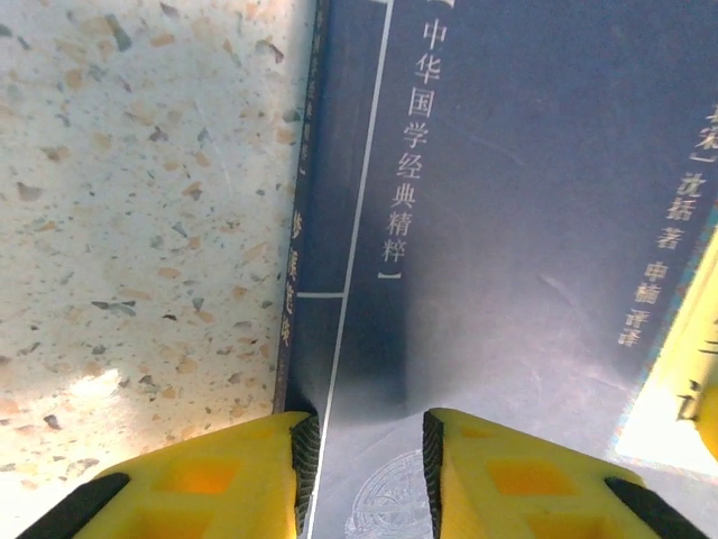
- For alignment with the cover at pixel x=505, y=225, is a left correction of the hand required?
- No
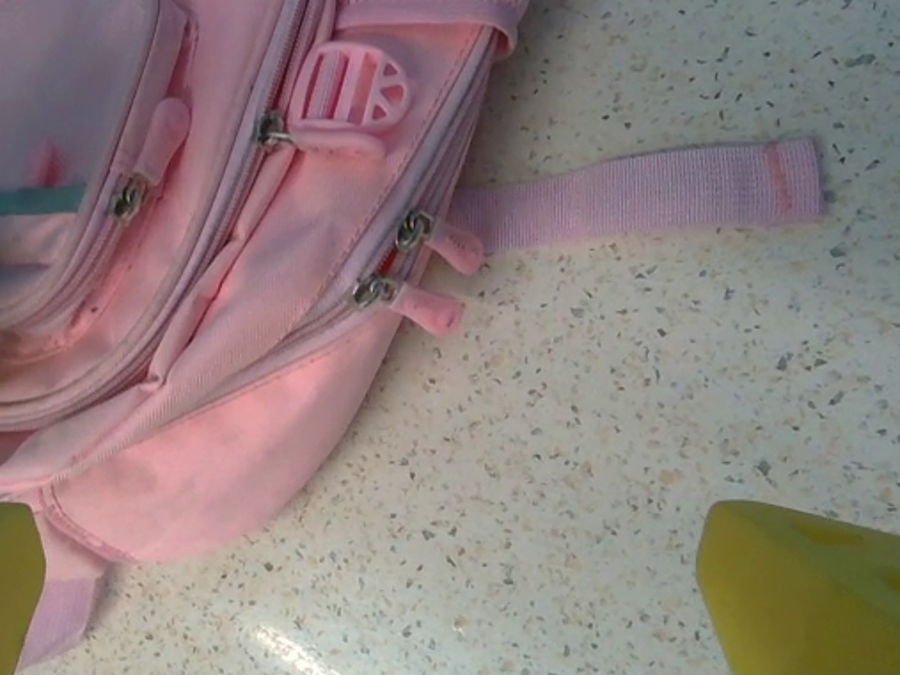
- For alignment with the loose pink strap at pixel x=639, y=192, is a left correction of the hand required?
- No
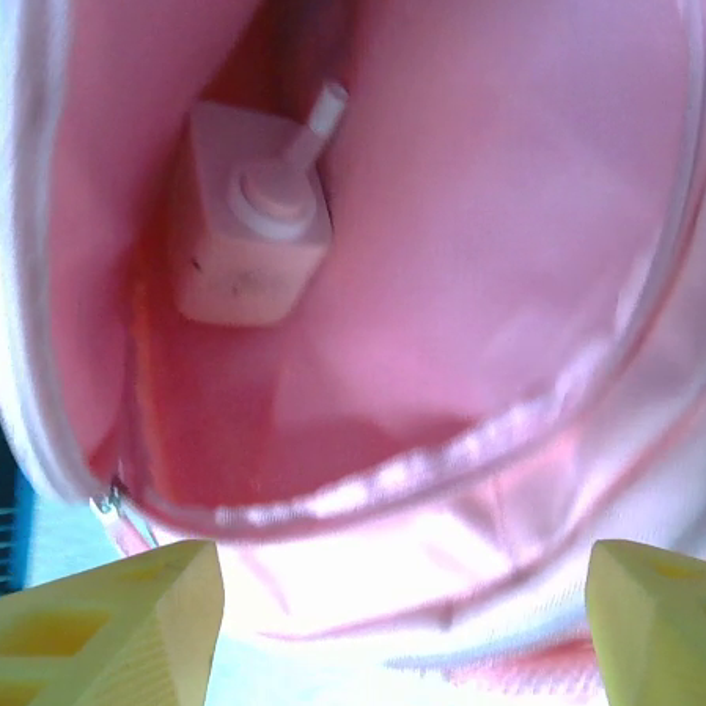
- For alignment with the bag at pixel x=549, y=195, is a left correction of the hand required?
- No
